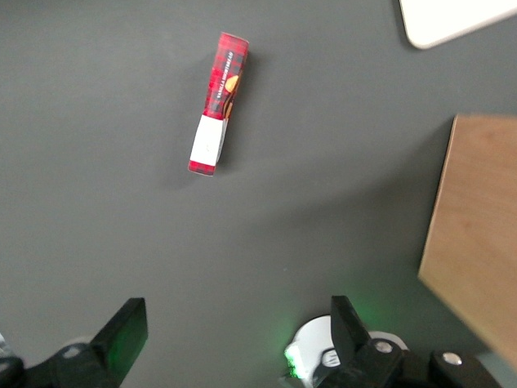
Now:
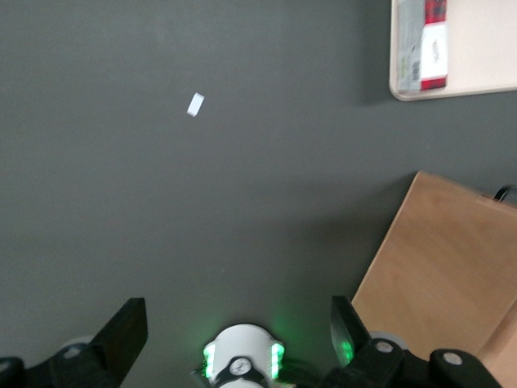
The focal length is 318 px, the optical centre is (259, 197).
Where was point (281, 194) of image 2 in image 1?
[326, 176]
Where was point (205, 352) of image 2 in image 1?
[287, 355]
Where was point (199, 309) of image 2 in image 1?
[272, 314]
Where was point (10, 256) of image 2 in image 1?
[74, 311]
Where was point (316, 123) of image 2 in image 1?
[343, 95]
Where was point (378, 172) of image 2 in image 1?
[416, 127]
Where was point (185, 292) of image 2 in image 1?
[254, 300]
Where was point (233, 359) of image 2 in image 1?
[323, 352]
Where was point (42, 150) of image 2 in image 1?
[82, 197]
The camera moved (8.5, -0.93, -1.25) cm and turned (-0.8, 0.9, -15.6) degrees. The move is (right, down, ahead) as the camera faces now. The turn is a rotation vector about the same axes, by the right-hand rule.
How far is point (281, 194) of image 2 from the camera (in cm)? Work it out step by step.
In image 1: (326, 176)
Lens distortion: small
With the camera's turn undone = (326, 176) rotated by (0.8, -0.9, 15.6) degrees = (325, 190)
Disparity in x = 325 − 281 = 44 px
Pixels from centre = 325 − 259 = 66 px
Depth = (focal length × move right − pixels from centre × move ahead) ÷ disparity = (318 × 8.5 − 66 × (-1.25)) ÷ 44 = (2703 − (-82.5)) ÷ 44 = 2785.5 ÷ 44 = 63.3 cm
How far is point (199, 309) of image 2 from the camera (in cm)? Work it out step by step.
In image 1: (272, 314)
Lens distortion: small
With the camera's turn undone = (272, 314) rotated by (0.8, -0.9, 15.6) degrees = (236, 308)
Disparity in x = 236 − 199 = 37 px
Pixels from centre = 236 − 259 = -23 px
Depth = (focal length × move right − pixels from centre × move ahead) ÷ disparity = (318 × 8.5 − (-23) × (-1.25)) ÷ 37 = (2703 − 28.75) ÷ 37 = 2674.25 ÷ 37 = 72.3 cm
